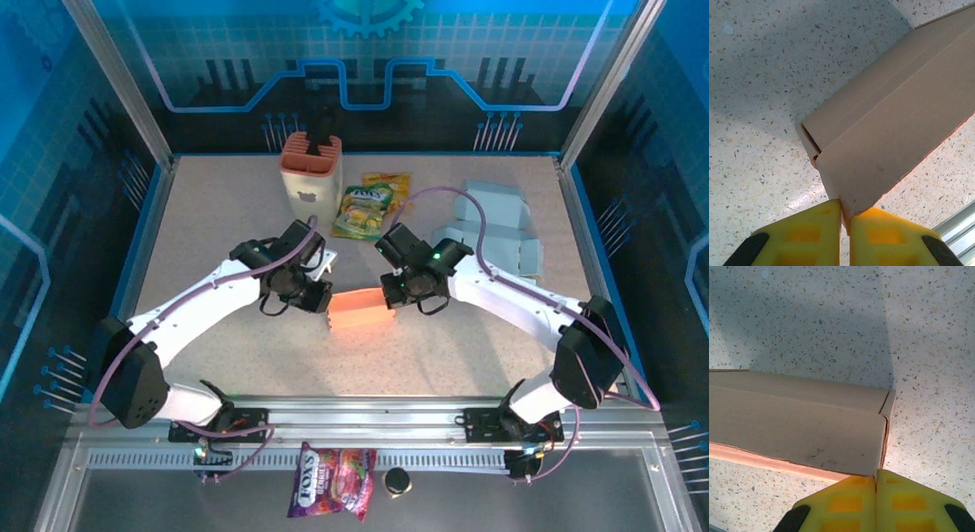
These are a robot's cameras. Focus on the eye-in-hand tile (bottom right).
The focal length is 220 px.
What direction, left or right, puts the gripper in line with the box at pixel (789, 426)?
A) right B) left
B) left
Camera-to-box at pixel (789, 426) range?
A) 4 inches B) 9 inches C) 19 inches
A) 4 inches
